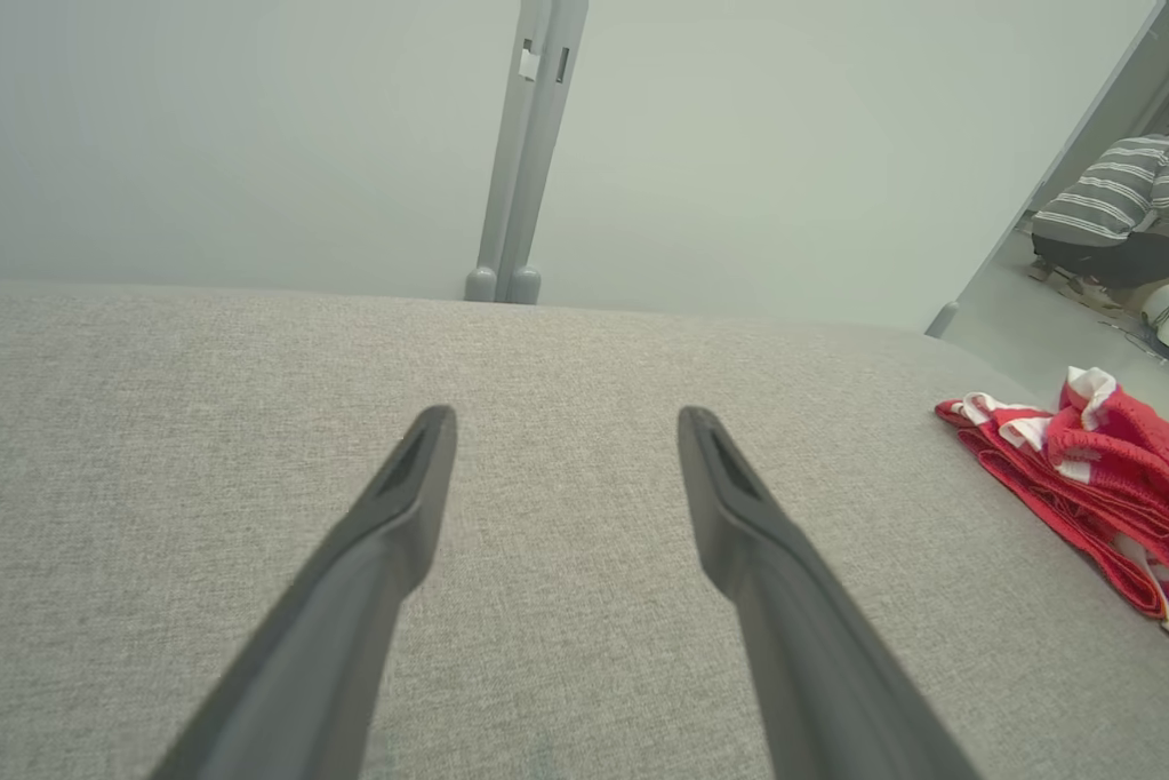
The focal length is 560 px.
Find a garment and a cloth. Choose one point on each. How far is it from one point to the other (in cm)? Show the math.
Garment: at (1136, 184), depth: about 214.2 cm
Cloth: at (1146, 499), depth: about 28.7 cm
Offset across the image: about 225.0 cm
Depth offset = 214.2 - 28.7 = 185.5 cm
Distance = sqrt(offset across the image^2 + depth offset^2) = sqrt(225.0^2 + 185.5^2) = 291.6 cm
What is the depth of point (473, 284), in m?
0.692
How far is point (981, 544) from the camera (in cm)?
28.3
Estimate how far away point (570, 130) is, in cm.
62.9
